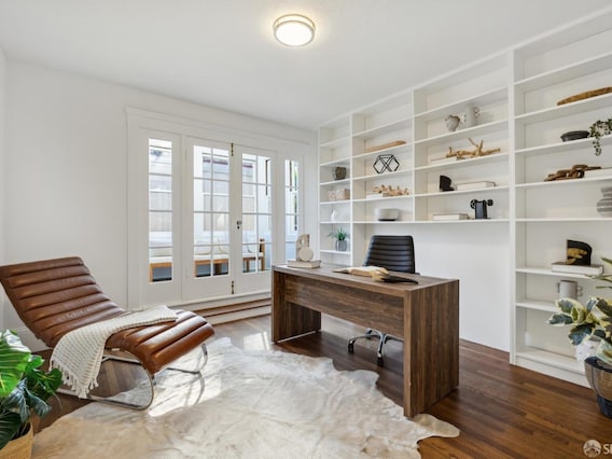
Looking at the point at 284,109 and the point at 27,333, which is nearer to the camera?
the point at 27,333

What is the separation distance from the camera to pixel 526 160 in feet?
8.62

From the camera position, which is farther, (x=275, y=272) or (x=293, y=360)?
(x=275, y=272)

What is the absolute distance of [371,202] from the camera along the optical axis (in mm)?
4118

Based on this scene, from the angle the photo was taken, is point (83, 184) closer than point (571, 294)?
No

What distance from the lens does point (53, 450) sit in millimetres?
1530

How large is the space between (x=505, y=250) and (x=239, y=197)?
3.03 meters

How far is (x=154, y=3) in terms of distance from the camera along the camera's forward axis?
208cm

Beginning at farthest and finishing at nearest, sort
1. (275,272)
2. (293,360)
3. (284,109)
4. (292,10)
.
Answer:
(284,109) > (275,272) > (293,360) > (292,10)

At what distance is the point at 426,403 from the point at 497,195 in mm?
1959

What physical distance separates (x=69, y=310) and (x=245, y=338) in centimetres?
143

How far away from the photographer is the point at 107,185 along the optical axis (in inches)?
127

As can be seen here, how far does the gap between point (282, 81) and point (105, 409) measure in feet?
9.89

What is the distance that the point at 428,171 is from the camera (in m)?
3.34

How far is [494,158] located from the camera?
108 inches

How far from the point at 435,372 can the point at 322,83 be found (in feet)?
9.10

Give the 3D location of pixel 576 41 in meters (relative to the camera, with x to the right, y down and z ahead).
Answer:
(2.06, -1.42, 2.36)

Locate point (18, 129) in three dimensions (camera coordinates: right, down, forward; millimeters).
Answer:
(-2518, -874, 2817)

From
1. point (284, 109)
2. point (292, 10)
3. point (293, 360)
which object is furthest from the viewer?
point (284, 109)

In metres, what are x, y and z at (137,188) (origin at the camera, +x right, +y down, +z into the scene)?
(-1.79, -0.44, 3.39)

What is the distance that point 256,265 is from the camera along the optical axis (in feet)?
14.2

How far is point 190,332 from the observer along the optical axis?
212 centimetres

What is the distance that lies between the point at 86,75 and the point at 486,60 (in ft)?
12.1
